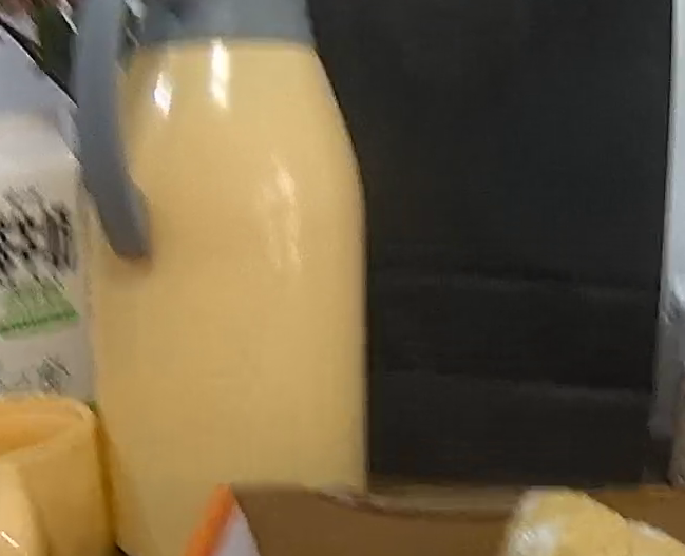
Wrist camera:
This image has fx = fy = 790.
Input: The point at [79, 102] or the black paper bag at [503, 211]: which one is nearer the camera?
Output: point at [79, 102]
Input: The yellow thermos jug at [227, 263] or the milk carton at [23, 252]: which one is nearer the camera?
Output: yellow thermos jug
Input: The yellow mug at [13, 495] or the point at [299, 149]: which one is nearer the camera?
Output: yellow mug at [13, 495]
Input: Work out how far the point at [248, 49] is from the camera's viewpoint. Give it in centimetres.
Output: 34.6
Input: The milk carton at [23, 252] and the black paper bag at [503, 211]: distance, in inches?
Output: 11.1
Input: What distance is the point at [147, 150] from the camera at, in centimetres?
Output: 33.3
